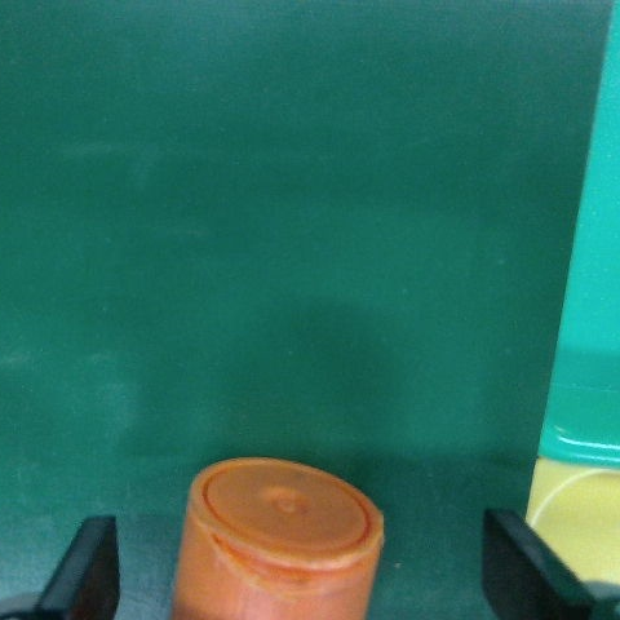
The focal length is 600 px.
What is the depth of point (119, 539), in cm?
16.0
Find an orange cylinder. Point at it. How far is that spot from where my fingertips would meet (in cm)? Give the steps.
Where the fingertips would meet: at (297, 530), depth: about 16.0 cm
Orange cylinder: at (282, 543), depth: about 13.1 cm
Forward = object depth - fingertip depth = 13.1 - 16.0 = -2.9 cm
Right of the fingertips: about -0.5 cm
Down from the fingertips: about -0.8 cm
Straight-line distance = sqrt(forward^2 + right^2 + down^2) = sqrt((-2.9)^2 + (-0.5)^2 + (-0.8)^2) = 3.0 cm
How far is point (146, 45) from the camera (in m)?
0.135
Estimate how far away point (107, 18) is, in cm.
13.4
